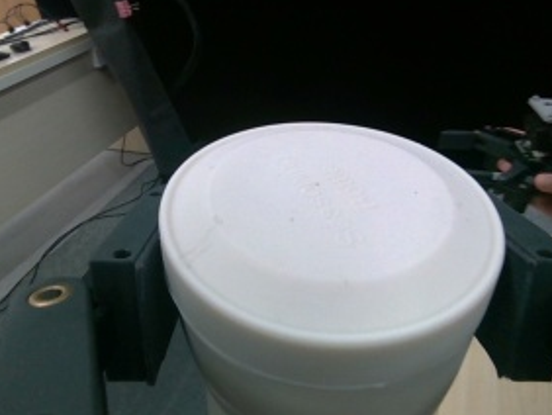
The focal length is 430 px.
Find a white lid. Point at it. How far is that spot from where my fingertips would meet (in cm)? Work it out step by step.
Where the fingertips would meet: pixel (306, 210), depth: about 11.4 cm
White lid: pixel (331, 231), depth: about 7.2 cm
Forward = object depth - fingertip depth = 7.2 - 11.4 = -4.2 cm
Right of the fingertips: about 0.1 cm
Down from the fingertips: about 0.1 cm
Total distance = sqrt(forward^2 + right^2 + down^2) = sqrt((-4.2)^2 + 0.1^2 + 0.1^2) = 4.2 cm
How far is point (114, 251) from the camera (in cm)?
7.5
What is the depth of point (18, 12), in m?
2.22
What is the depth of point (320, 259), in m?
0.07
